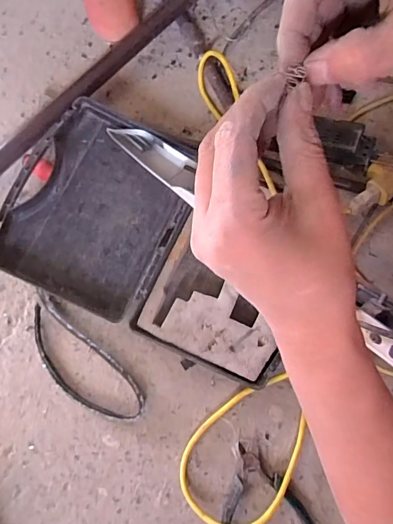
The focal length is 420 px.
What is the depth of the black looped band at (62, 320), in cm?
60.8
